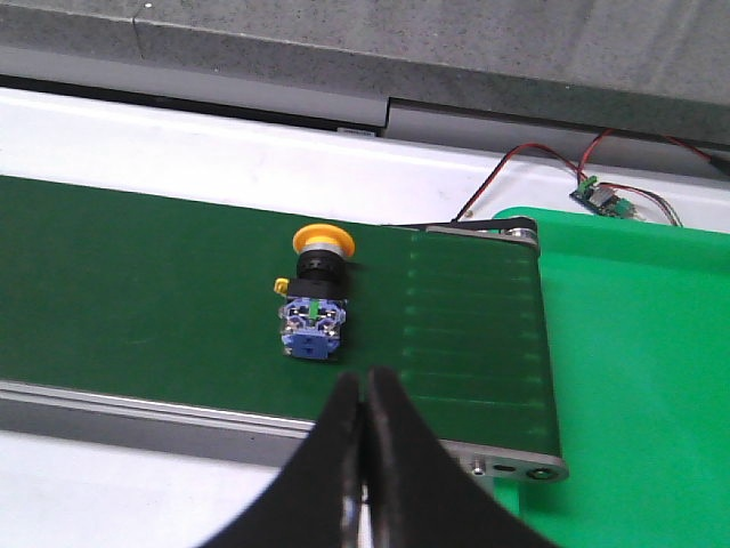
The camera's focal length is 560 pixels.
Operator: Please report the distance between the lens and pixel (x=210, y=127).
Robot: Approx. 21.4 inches
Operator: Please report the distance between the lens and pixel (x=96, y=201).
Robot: Approx. 14.9 inches
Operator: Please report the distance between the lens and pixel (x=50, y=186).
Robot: Approx. 15.1 inches
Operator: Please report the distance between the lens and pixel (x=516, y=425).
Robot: Approx. 11.8 inches
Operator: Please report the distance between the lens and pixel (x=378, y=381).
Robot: Approx. 4.2 inches
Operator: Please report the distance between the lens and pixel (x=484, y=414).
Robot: Approx. 11.9 inches
